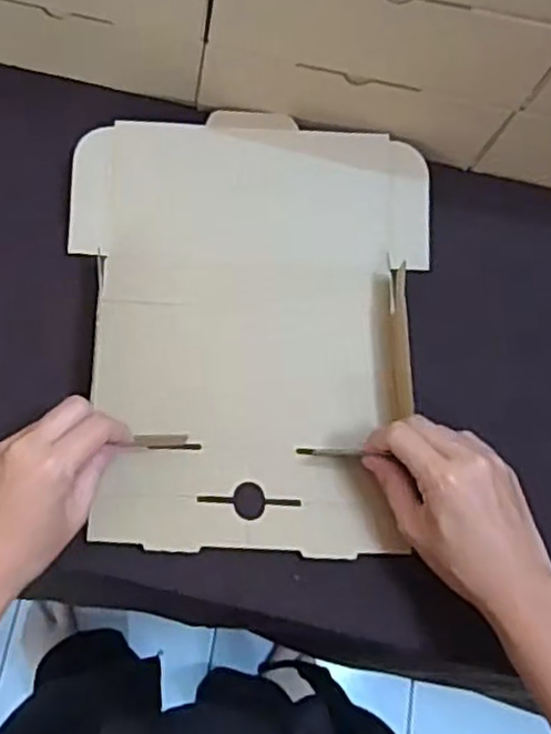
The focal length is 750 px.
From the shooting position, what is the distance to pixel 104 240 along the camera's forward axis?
1.648ft

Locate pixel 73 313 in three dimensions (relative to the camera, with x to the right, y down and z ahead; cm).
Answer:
(-14.4, -3.8, 51.2)

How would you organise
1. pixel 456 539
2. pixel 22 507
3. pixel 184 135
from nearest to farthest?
1. pixel 22 507
2. pixel 456 539
3. pixel 184 135

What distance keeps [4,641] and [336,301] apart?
89.1 centimetres

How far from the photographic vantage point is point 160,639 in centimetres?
115.5

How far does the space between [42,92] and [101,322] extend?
0.18 meters

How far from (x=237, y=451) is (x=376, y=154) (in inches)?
9.13

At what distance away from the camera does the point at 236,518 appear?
18.43 inches

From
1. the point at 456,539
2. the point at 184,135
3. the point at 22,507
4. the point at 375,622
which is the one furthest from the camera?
the point at 184,135

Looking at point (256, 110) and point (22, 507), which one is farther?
point (256, 110)

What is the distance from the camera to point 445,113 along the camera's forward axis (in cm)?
52.5

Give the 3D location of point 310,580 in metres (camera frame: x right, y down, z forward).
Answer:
(0.017, 0.126, 0.468)

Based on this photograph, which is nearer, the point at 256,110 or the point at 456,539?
the point at 456,539

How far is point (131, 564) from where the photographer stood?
449 mm

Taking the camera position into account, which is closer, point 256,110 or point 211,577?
point 211,577

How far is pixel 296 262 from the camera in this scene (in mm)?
523

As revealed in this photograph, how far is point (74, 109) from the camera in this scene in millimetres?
523

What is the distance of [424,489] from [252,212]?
0.22 meters

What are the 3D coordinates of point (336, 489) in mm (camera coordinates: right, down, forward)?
(34, 74, 484)

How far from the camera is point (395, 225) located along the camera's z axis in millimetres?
541

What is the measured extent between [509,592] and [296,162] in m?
0.30

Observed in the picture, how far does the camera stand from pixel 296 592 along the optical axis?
465 millimetres

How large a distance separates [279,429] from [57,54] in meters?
0.30
